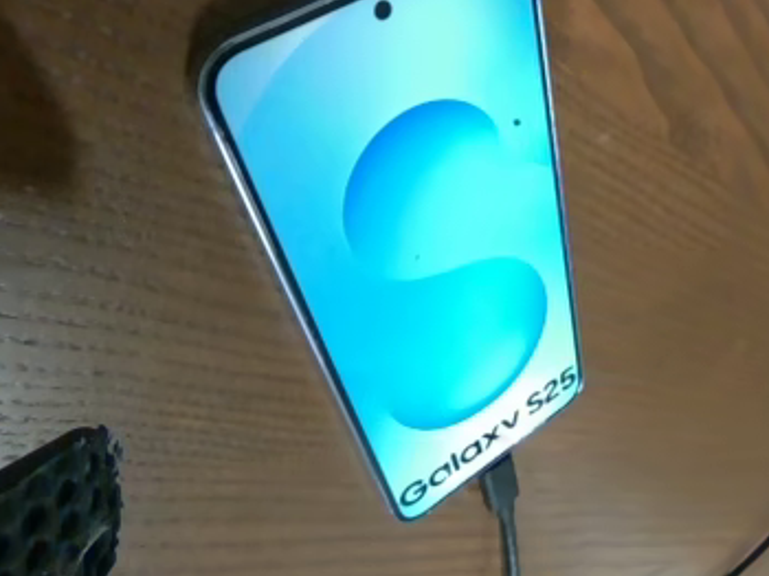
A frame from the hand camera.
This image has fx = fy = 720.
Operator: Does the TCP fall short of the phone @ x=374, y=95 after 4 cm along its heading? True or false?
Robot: true
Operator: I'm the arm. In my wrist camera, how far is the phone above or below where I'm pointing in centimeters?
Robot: up by 3.5 cm
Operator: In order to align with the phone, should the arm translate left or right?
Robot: left
